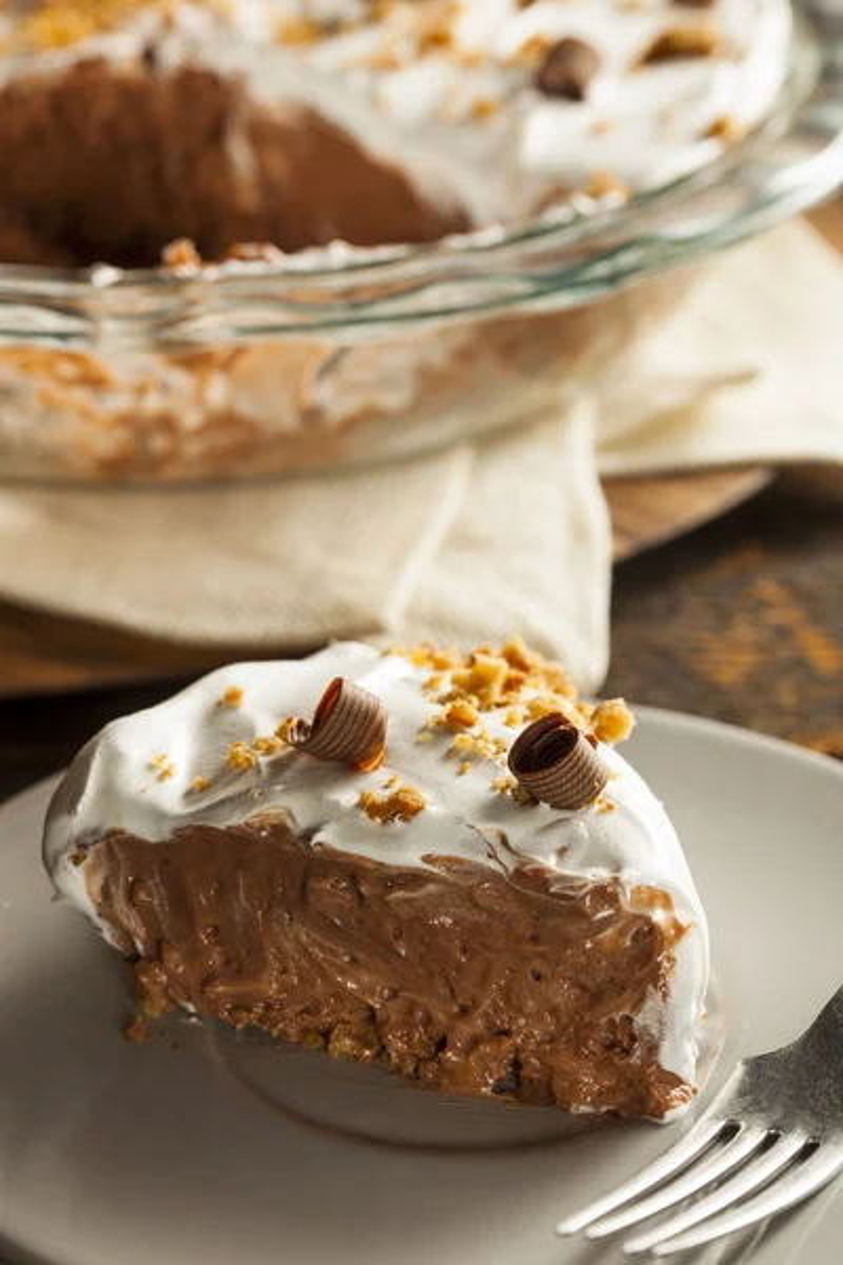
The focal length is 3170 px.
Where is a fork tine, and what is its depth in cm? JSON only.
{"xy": [683, 1183], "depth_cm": 48.5}
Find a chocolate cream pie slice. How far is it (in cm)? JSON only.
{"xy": [399, 876], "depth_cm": 50.6}
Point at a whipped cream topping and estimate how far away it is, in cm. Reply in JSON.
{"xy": [329, 795], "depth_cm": 50.4}
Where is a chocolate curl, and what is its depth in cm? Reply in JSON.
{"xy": [344, 728], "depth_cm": 50.3}
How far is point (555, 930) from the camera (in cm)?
50.4
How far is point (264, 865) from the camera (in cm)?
51.7
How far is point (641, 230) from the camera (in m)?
0.671
